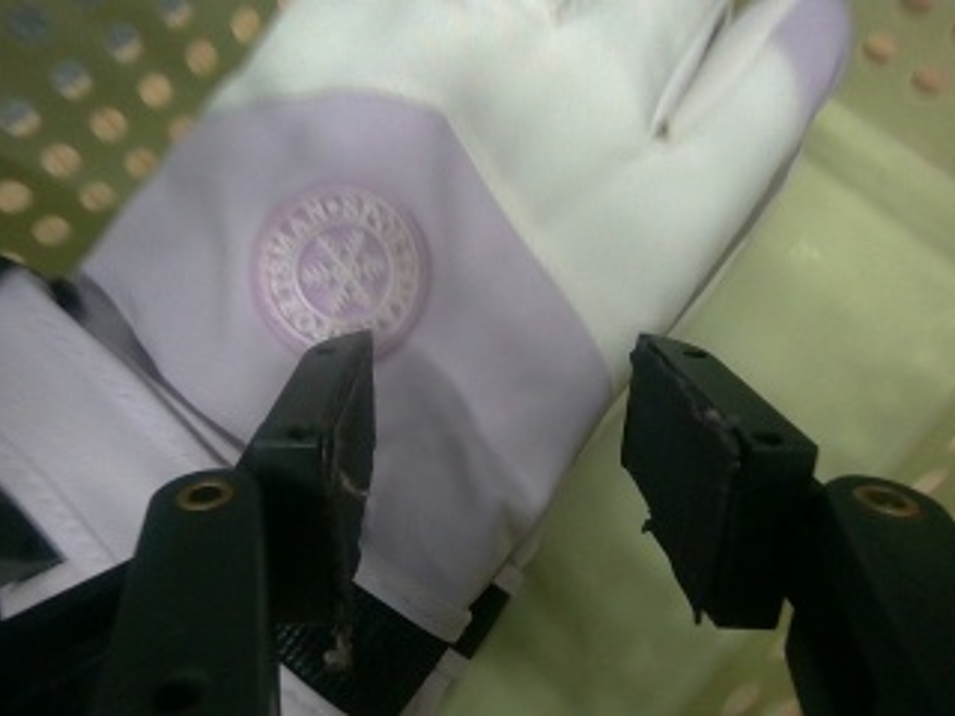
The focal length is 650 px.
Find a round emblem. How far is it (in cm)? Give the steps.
Position in the image: (347, 269)
Edges: (258, 265), (425, 265)
Size in pixels = 425 − 258 = 167 px
Physical size ≈ 2.8 cm
Distance = focal length × physical size / size in pixels = 650 × 2.8 / 167 = 10.9 cm
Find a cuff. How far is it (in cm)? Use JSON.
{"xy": [31, 404], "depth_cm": 10.3}
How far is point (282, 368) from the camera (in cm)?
10.4
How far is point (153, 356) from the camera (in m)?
0.107
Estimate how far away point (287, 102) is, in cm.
11.8
